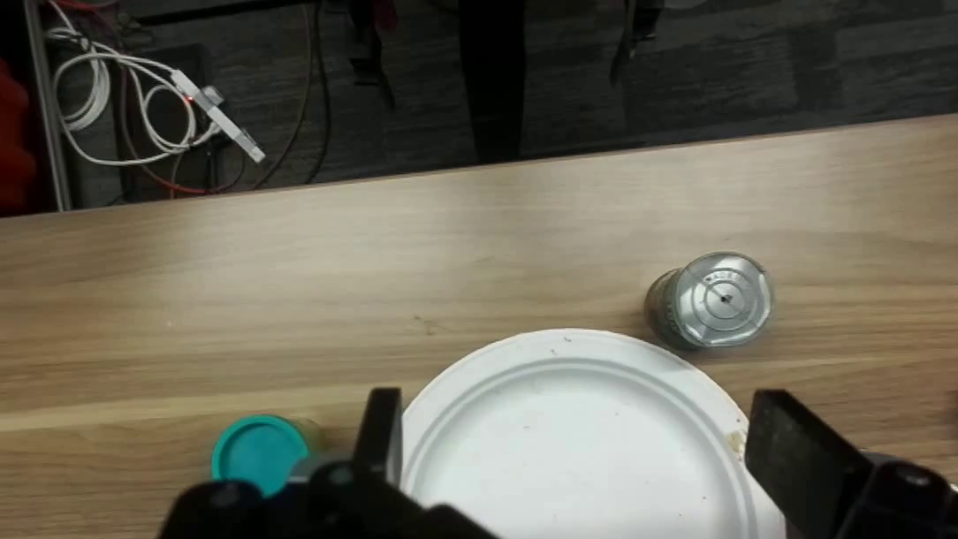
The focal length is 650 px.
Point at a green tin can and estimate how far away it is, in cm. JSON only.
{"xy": [714, 299], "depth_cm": 29.8}
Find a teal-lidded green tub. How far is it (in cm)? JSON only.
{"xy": [262, 453], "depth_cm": 32.8}
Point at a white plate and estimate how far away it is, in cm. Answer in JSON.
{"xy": [586, 460], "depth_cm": 36.0}
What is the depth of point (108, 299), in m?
0.391
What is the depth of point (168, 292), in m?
0.388
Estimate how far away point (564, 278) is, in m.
0.369
